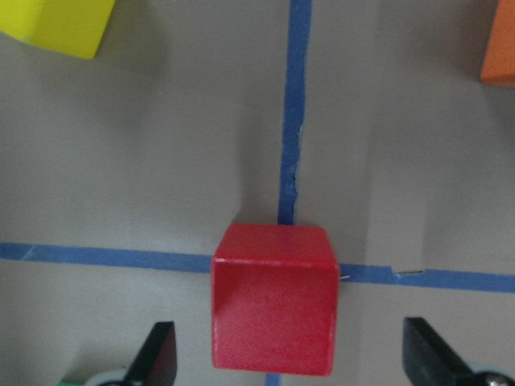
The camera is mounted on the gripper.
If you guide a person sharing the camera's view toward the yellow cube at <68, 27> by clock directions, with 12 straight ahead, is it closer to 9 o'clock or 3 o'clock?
9 o'clock.

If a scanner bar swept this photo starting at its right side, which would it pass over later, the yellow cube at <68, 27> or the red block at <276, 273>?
The yellow cube.

